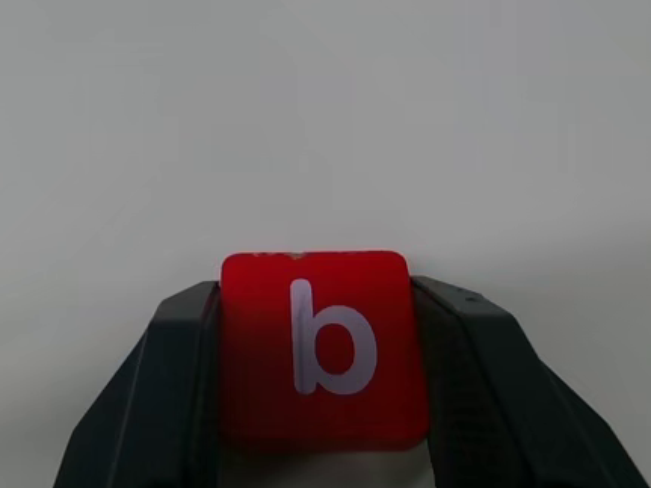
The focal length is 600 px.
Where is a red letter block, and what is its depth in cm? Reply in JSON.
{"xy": [323, 343], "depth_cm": 8.9}
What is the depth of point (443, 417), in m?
0.080
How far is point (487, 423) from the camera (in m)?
0.066
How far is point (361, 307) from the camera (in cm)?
9.2
